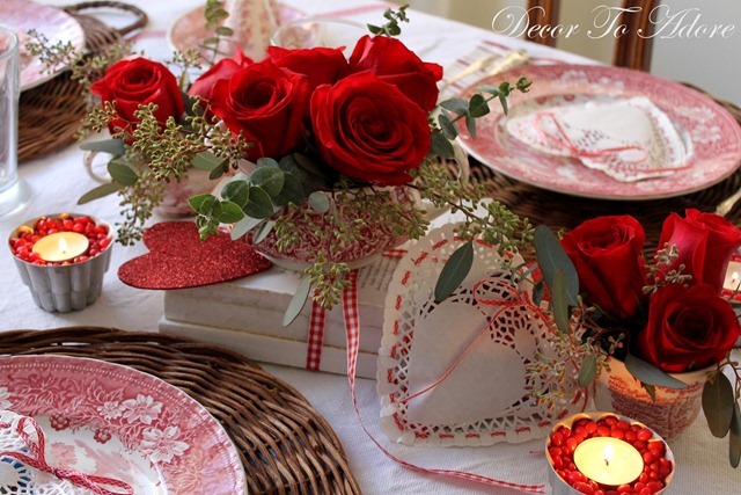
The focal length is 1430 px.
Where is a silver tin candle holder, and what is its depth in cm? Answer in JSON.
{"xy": [64, 277], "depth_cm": 104.9}
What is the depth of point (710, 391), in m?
0.914
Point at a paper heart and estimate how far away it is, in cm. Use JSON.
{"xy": [462, 352], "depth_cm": 97.1}
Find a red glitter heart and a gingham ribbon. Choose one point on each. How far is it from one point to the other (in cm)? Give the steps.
Red glitter heart: at (189, 259), depth ≈ 104.8 cm
Gingham ribbon: at (315, 337), depth ≈ 102.2 cm
Difference across the image ≈ 10.9 cm
Depth difference = 104.8 - 102.2 = 2.6 cm
Total distance = sqrt(difference across the image^2 + depth difference^2) = sqrt(10.9^2 + 2.6^2) = 11.2 cm
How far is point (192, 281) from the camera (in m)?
1.023
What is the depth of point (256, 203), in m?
0.927
